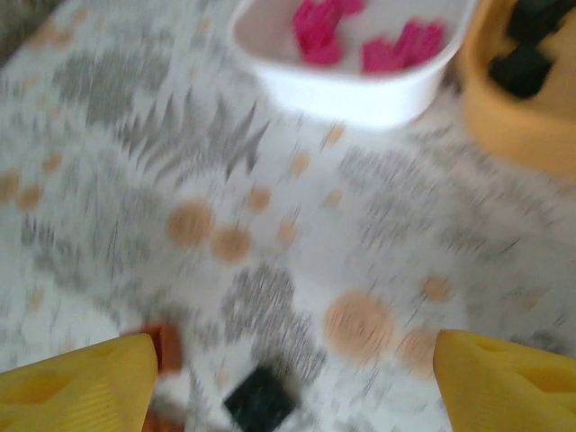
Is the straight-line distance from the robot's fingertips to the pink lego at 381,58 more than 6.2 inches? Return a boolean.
true
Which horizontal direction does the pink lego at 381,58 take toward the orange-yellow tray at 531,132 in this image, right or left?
right
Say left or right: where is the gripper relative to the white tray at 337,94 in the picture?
left
